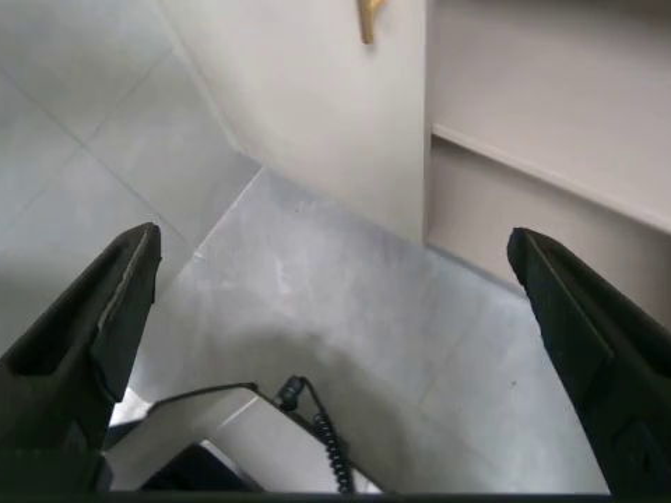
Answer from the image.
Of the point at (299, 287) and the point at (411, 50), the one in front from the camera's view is the point at (411, 50).
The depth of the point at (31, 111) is 0.563 m.
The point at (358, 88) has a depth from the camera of 0.467 m.
